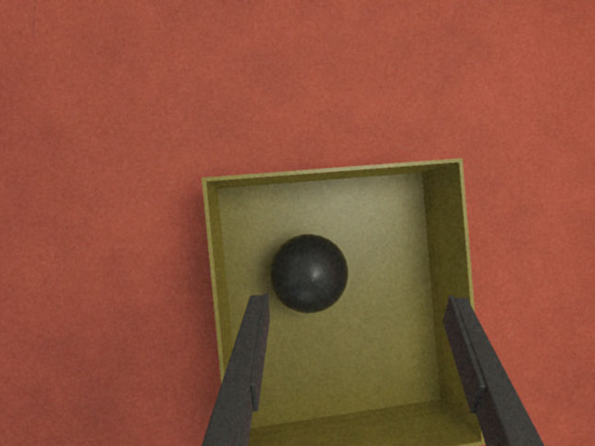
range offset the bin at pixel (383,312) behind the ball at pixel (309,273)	62 mm
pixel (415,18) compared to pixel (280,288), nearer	pixel (280,288)
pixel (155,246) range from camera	339 mm
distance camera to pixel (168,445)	341 mm
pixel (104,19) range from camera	334 mm
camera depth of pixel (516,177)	360 mm
